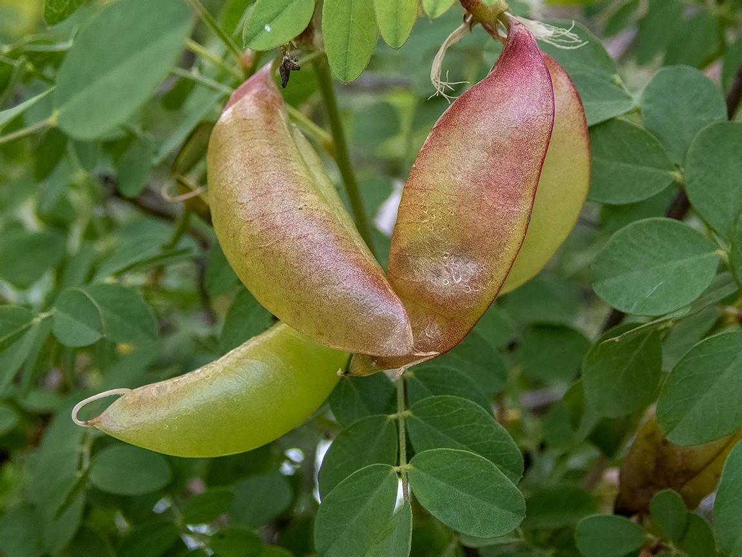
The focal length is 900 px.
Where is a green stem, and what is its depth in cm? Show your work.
Position in the image: (342, 150)
Endpoints: (319, 59), (371, 253)
Size in the image = sqrt((371 - 319)^2 + (253 - 59)^2) = 201 px
Physical size: about 4.2 cm
Distance from the camera = focal length * physical size / size in the image = 900 * 4.2 / 201 = 18.8 cm
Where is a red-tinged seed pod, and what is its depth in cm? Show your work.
Position in the image: (469, 196)
Endpoints: (399, 366), (529, 33)
Size in the image = sqrt((529 - 399)^2 + (366 - 33)^2) = 357 px
Physical size: about 5.7 cm
Distance from the camera = focal length * physical size / size in the image = 900 * 5.7 / 357 = 14.4 cm
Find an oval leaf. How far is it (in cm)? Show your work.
Position in the image: (654, 265)
Endpoints: (594, 279), (717, 254)
Size in the image = sqrt((717 - 594)^2 + (279 - 254)^2) = 126 px
Physical size: about 2.4 cm
Distance from the camera = focal length * physical size / size in the image = 900 * 2.4 / 126 = 17.1 cm
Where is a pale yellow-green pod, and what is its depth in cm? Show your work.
Position in the image: (228, 399)
Endpoints: (78, 423), (346, 361)
Size in the image = sqrt((346 - 78)^2 + (423 - 361)^2) = 275 px
Physical size: about 4.7 cm
Distance from the camera = focal length * physical size / size in the image = 900 * 4.7 / 275 = 15.4 cm
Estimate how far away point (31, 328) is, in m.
0.19
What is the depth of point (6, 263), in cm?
25.0
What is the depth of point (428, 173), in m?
0.14
